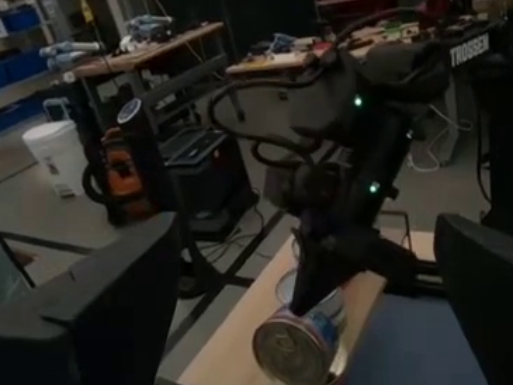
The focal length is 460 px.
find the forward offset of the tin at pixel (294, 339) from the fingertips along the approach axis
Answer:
approximately 287 millimeters
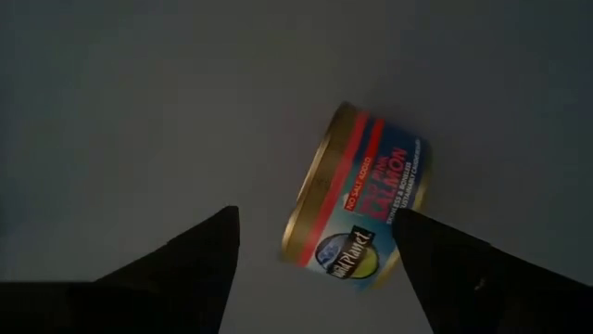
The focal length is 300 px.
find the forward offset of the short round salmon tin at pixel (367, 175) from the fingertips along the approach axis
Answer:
approximately 20 millimeters
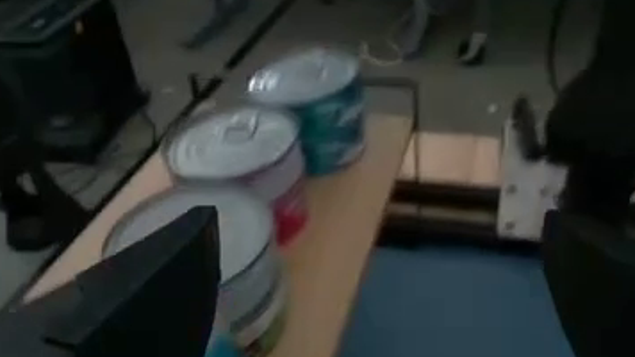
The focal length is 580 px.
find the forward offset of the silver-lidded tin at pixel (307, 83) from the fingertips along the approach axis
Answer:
approximately 288 millimeters
